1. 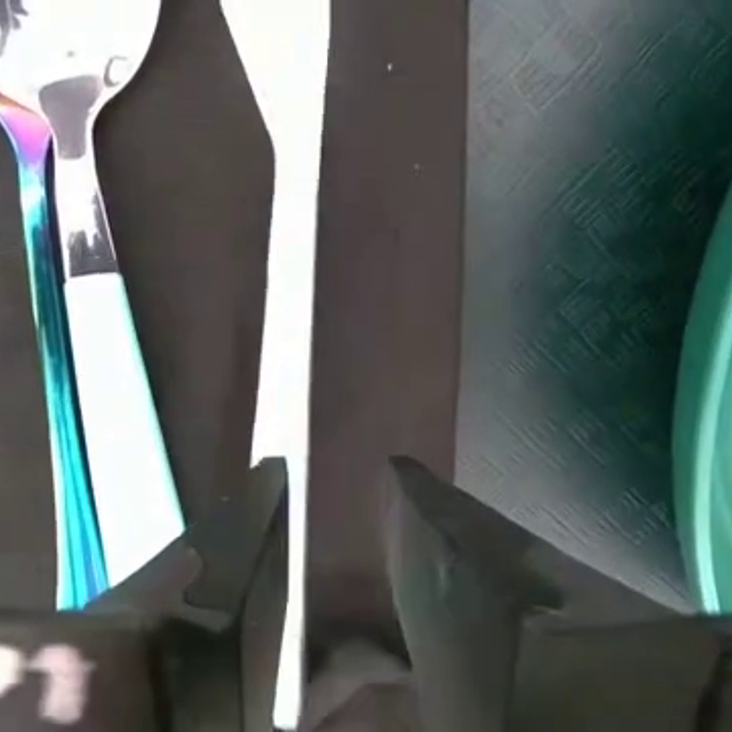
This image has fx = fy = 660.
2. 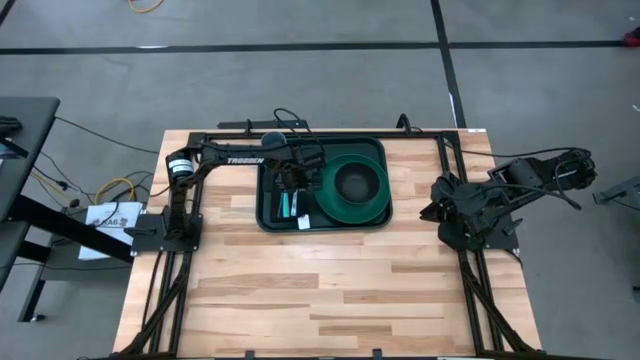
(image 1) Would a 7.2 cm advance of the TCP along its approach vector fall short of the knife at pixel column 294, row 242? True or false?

False.

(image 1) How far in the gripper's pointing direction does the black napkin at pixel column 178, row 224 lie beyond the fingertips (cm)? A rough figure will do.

Approximately 4 cm.

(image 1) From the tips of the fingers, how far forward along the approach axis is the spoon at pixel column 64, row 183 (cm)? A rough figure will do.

Approximately 3 cm.

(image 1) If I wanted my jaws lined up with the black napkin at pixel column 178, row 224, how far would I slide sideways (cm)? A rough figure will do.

3 cm left.

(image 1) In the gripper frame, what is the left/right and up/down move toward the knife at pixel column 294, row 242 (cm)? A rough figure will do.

1 cm left, 3 cm up.

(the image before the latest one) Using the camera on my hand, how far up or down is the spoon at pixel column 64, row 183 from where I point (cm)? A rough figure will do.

5 cm up.

